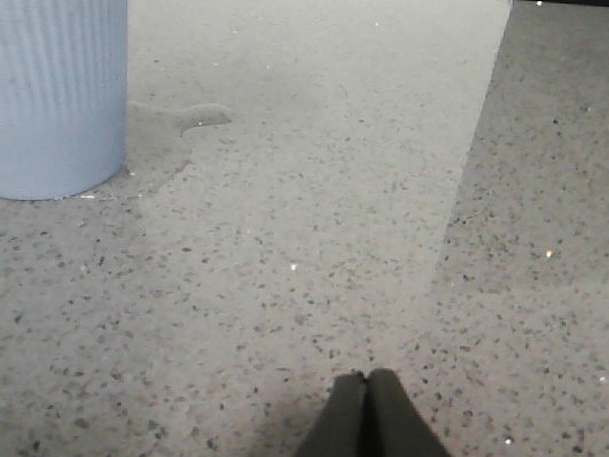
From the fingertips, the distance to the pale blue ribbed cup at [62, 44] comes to 0.145 m.
